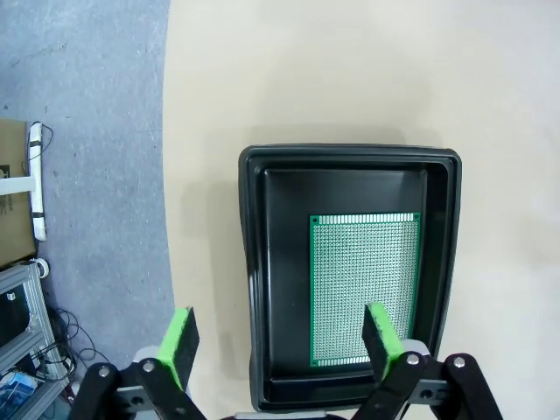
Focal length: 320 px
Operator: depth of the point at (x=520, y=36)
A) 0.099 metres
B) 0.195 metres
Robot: B)
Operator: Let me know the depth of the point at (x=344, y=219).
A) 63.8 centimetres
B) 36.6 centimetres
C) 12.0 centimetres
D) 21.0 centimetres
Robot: D)
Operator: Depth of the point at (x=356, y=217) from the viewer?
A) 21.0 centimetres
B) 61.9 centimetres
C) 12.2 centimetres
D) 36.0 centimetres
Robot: A)
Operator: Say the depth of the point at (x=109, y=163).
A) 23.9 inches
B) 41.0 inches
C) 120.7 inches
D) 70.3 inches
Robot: B)
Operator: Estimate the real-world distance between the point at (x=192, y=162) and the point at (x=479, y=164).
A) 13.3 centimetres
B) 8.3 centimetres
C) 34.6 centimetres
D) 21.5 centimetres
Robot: D)
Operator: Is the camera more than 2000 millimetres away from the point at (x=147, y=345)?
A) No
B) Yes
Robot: A)
